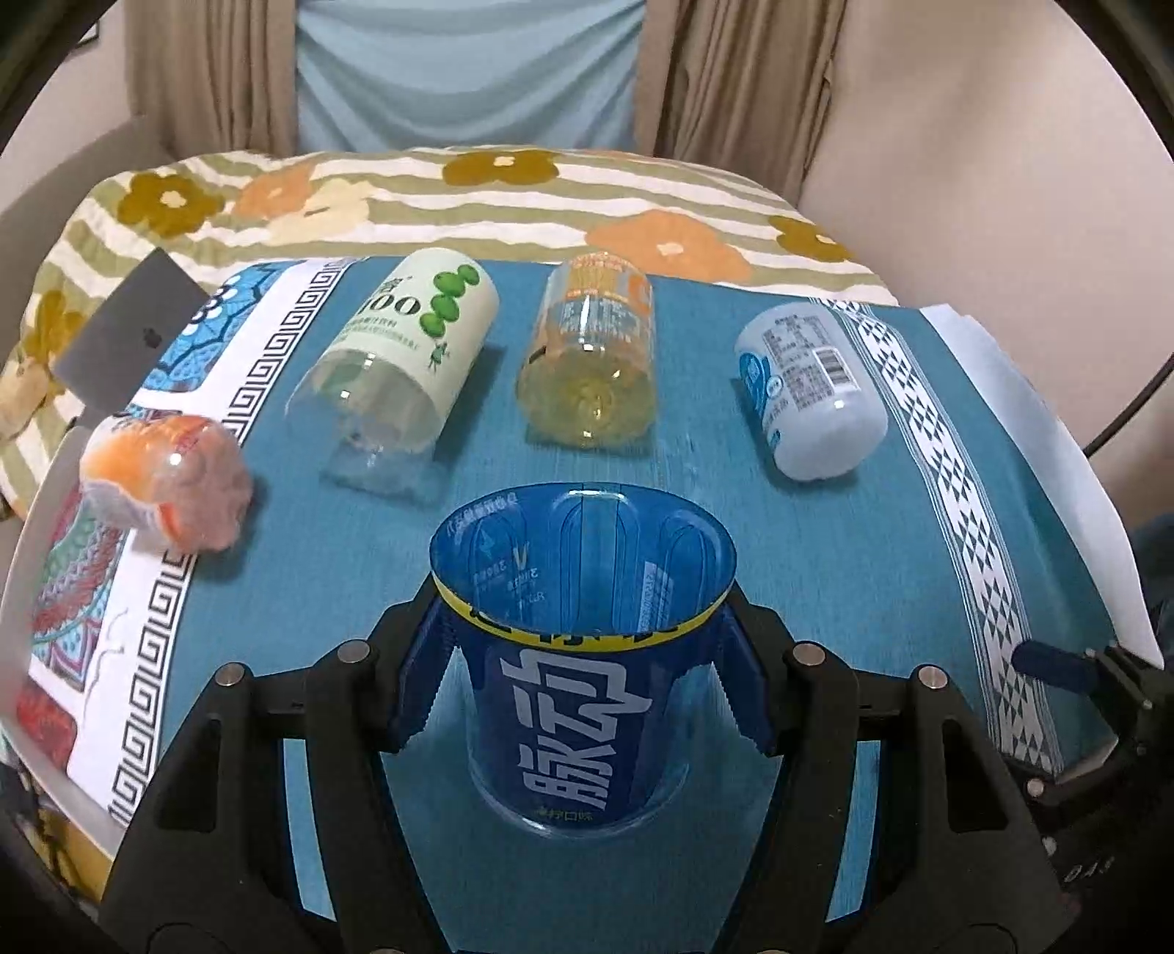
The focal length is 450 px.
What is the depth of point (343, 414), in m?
0.161
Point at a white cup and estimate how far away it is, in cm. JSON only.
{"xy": [808, 390], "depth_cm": 18.0}
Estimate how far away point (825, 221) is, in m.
1.065
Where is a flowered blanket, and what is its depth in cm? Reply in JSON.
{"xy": [470, 199], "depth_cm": 75.9}
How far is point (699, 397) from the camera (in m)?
0.240
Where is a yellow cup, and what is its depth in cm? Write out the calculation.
Position in the image: (591, 360)
Edges: (527, 351), (654, 351)
Apparent span = 654 − 527 = 127 px
Actual span ≈ 5.3 cm
Distance = focal length × actual span / apparent span = 450 × 5.3 / 127 = 18.8 cm
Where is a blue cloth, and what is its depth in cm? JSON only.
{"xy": [808, 558], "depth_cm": 18.6}
